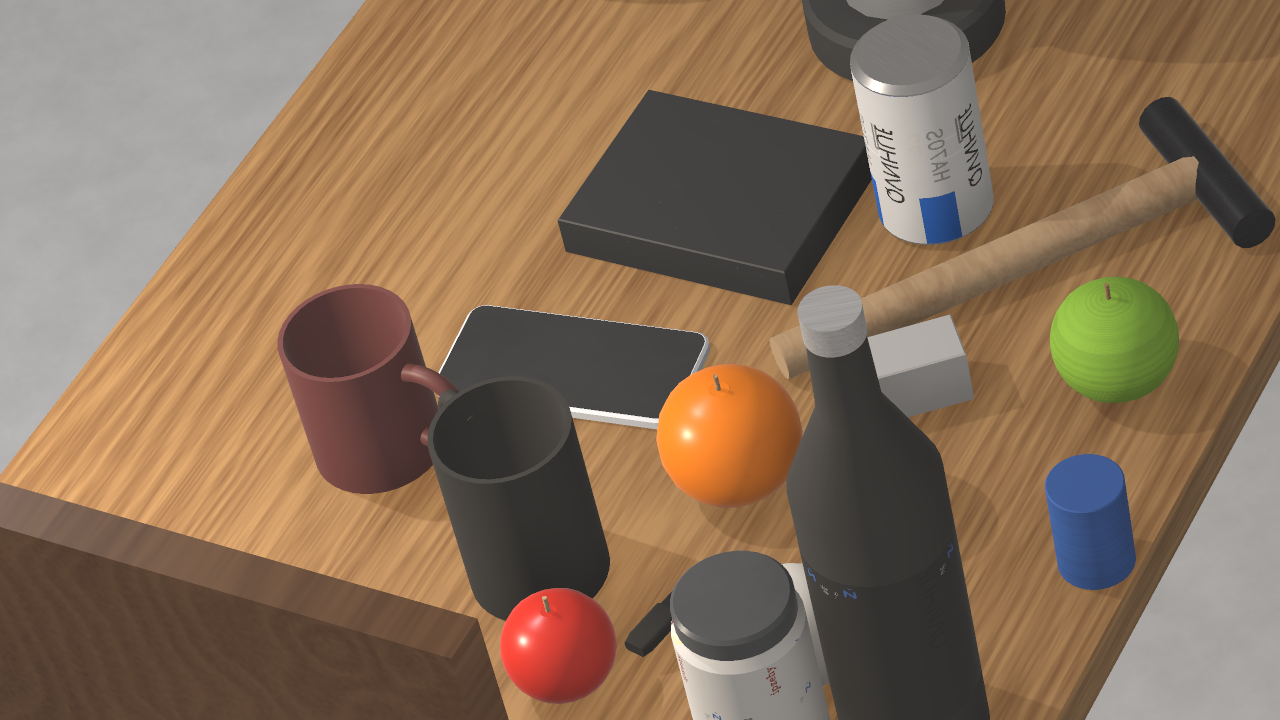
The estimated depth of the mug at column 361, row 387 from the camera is 2.31 meters.
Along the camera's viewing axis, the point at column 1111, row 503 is 2.19 meters out.
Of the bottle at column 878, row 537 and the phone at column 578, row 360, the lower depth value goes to the bottle.
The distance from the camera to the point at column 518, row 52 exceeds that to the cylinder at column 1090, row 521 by 0.42 meters.
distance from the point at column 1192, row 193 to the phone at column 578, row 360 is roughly 0.35 meters
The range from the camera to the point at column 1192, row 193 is 2.40 meters.
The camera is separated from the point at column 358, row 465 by 2.36 meters.
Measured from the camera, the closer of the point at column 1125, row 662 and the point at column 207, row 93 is the point at column 1125, row 662.
